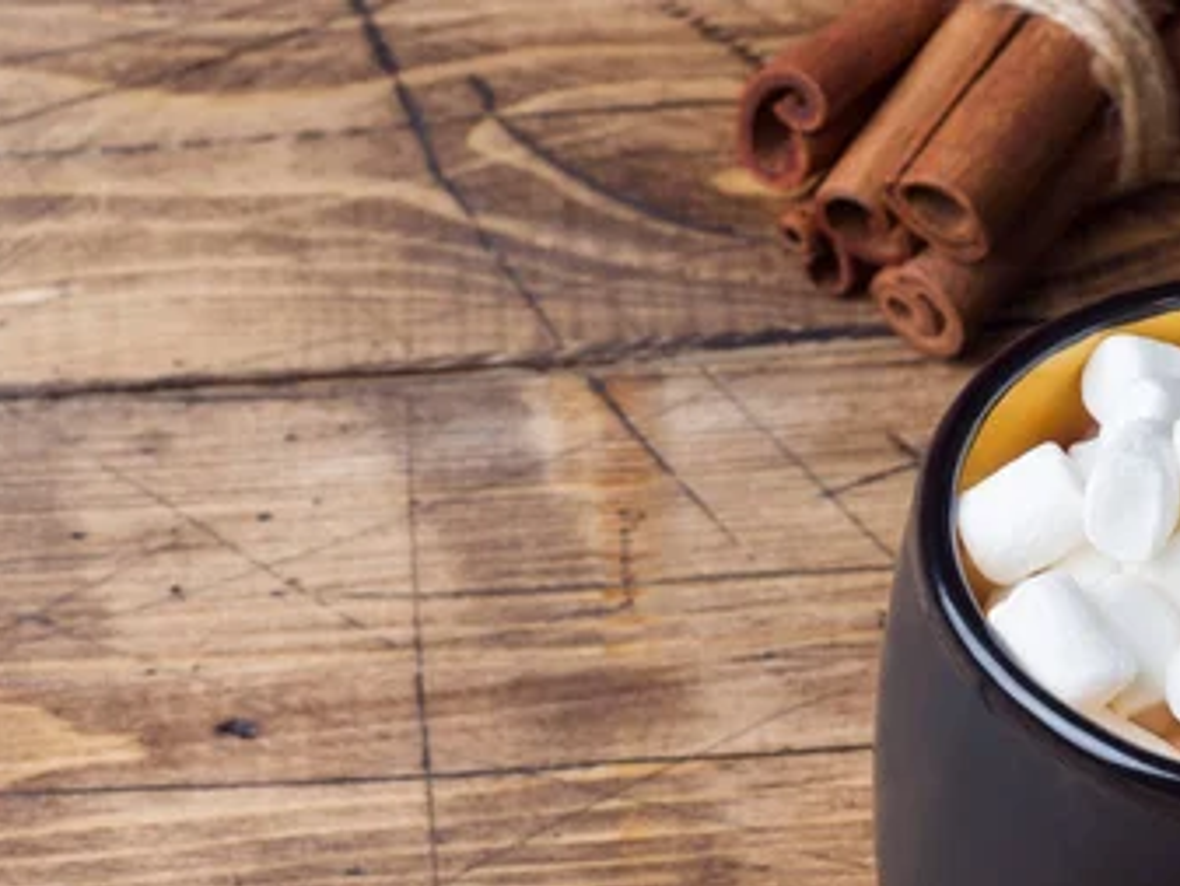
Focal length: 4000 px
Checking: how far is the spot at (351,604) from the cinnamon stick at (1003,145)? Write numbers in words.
Twelve centimetres.
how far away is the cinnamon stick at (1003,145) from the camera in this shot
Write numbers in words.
Sixty centimetres.
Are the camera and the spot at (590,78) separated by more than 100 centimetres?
No.
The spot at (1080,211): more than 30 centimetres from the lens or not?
Yes.
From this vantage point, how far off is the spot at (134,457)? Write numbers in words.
Sixty centimetres.
